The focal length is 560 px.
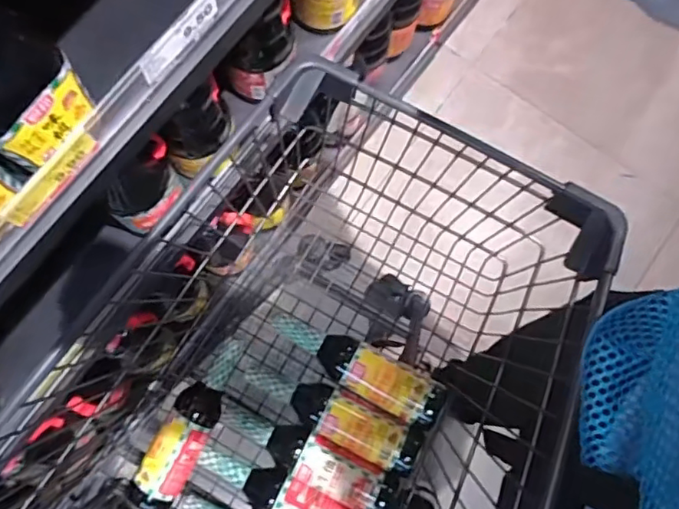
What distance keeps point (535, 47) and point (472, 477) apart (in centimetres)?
120.3

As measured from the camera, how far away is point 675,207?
1.398 m

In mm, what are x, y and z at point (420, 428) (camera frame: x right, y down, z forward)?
(105, 232, 756)

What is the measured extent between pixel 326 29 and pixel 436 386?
548 millimetres

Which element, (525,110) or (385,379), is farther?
(525,110)

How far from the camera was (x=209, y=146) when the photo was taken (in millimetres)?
707

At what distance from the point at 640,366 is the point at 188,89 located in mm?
440

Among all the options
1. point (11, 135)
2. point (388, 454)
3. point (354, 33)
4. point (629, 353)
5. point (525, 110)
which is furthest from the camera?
point (525, 110)

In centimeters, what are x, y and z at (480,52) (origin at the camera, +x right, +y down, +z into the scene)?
(35.6, -51.8, 145.1)

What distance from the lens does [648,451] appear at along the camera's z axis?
0.354 m

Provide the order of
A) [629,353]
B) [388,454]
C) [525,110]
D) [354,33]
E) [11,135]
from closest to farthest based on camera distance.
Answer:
[11,135] → [629,353] → [388,454] → [354,33] → [525,110]

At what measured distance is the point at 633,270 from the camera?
1376 millimetres

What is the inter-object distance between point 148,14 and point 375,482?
0.616 meters

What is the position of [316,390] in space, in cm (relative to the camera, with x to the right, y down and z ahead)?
(-3.4, 18.8, 77.3)

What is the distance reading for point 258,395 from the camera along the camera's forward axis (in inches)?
32.08

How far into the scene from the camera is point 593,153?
1441mm

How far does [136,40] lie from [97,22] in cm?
3.4

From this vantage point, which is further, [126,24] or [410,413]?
[410,413]

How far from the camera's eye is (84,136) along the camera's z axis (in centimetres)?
42.7

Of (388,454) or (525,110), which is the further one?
(525,110)

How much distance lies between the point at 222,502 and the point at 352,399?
258 mm

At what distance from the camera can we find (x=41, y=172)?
1.355 ft

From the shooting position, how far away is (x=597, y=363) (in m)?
0.439
